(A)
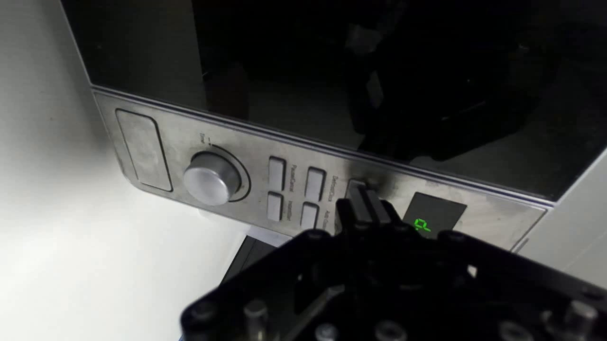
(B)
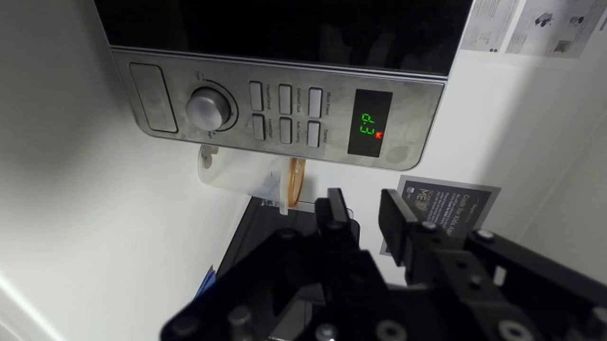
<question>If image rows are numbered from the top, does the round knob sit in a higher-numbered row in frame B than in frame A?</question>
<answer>No</answer>
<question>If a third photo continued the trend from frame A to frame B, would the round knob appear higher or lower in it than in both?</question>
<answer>Higher</answer>
